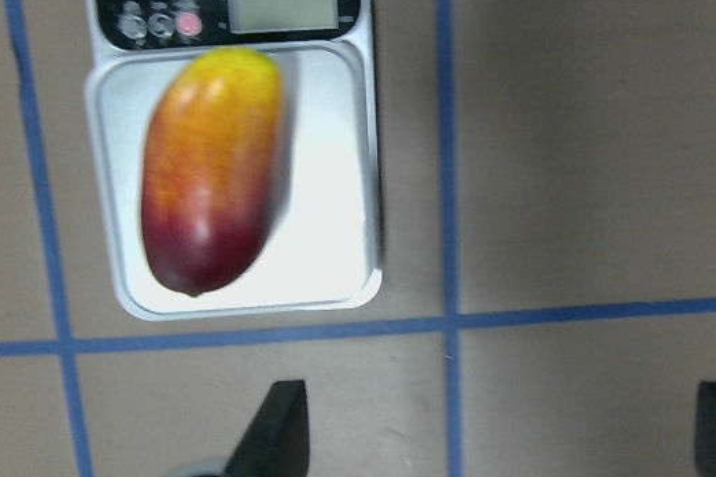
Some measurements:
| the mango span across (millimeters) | 65 |
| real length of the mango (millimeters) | 121 |
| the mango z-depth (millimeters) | 308 |
